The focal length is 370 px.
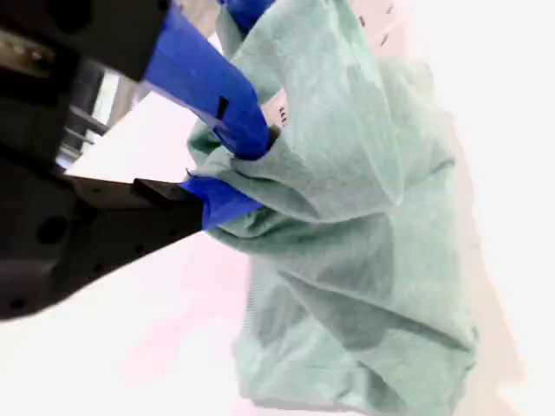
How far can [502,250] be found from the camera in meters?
0.156

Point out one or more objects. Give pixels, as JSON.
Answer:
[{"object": "tshirt", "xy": [364, 243]}]

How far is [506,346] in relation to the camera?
0.469 ft

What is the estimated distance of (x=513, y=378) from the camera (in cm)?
13.7

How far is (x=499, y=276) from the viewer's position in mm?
153
